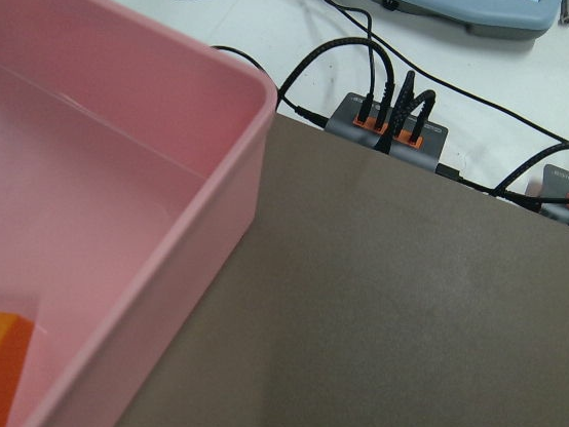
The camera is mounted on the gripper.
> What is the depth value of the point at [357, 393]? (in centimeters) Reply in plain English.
I'd estimate 23.3 cm.
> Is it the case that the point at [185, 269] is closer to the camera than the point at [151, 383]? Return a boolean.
True
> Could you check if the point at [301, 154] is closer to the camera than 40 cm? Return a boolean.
True
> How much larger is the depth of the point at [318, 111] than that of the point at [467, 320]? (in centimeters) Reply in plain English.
Approximately 19.0 cm.
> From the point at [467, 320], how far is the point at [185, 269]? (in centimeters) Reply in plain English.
15.2 cm
